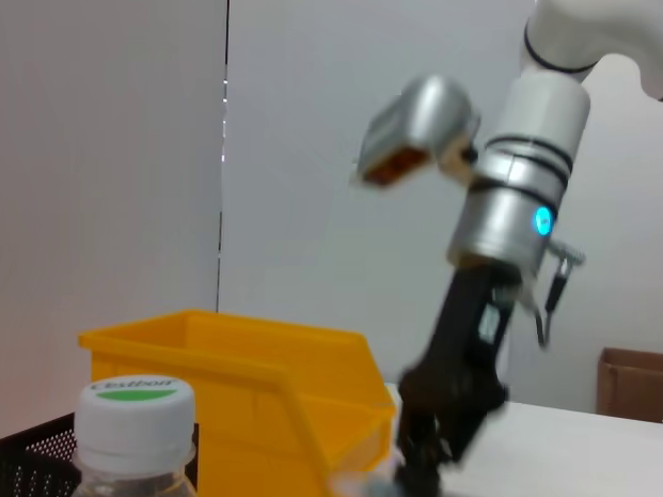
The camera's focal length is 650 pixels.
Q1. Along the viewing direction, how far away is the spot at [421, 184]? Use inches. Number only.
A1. 33.5

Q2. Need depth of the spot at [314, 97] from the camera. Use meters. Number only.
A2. 0.873

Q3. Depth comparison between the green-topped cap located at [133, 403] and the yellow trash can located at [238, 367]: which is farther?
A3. yellow trash can

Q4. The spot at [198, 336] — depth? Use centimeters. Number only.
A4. 61.6

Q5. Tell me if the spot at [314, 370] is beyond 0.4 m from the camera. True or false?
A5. True.

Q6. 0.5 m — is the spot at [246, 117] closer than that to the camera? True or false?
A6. False.

